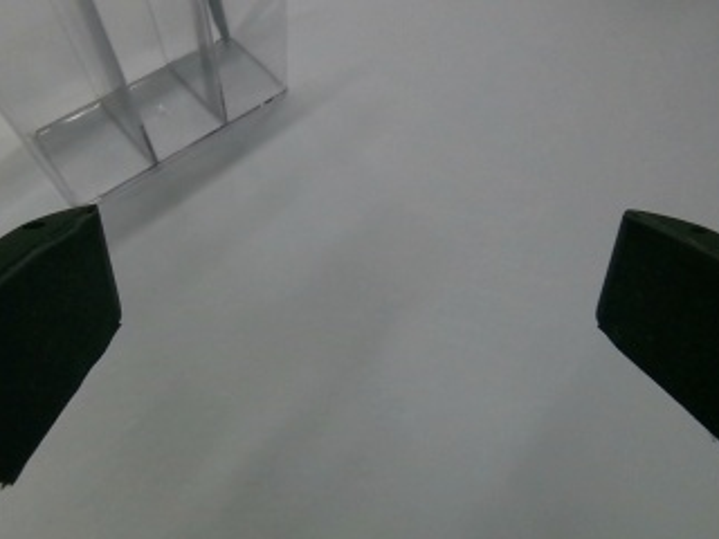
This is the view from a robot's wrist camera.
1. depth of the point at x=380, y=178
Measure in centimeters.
About 24.4 cm from the camera.
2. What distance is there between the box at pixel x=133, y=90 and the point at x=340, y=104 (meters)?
Close to 0.109 m.
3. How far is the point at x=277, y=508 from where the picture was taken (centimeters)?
The camera is 17.2 cm from the point at x=277, y=508.
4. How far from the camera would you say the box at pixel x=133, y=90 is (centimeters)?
19.3 cm from the camera.
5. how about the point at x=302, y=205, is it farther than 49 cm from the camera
no
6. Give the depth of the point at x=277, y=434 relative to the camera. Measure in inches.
I'd estimate 7.2 in.
